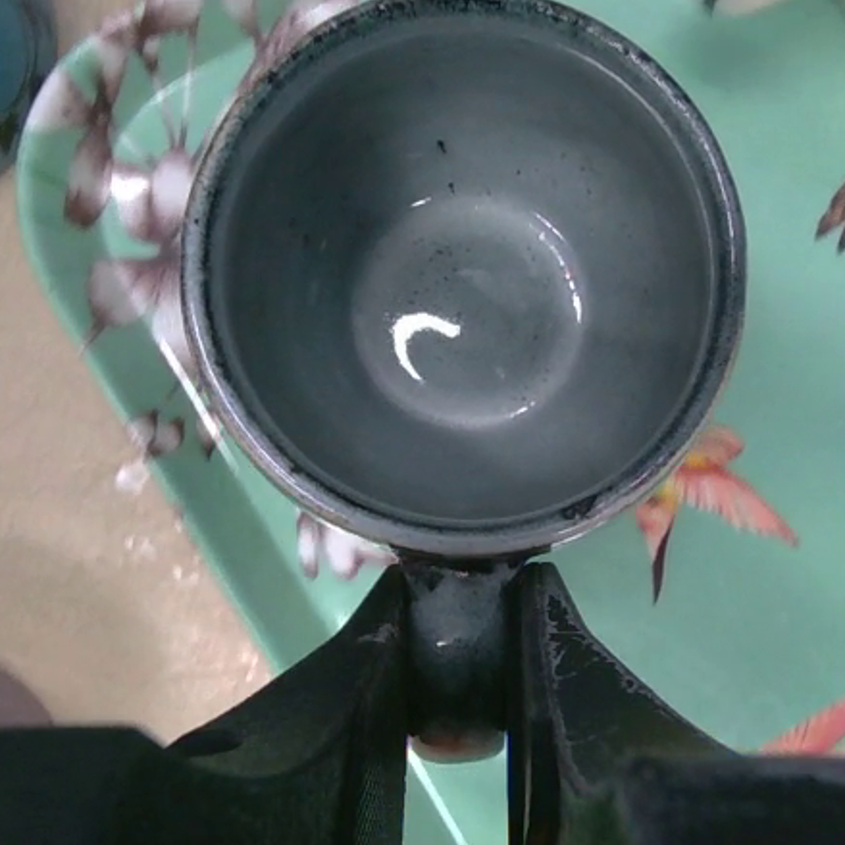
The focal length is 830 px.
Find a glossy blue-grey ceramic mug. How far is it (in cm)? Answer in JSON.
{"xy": [462, 231], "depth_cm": 12.0}
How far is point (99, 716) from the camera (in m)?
0.21
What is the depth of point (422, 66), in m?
0.10
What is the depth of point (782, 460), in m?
0.21
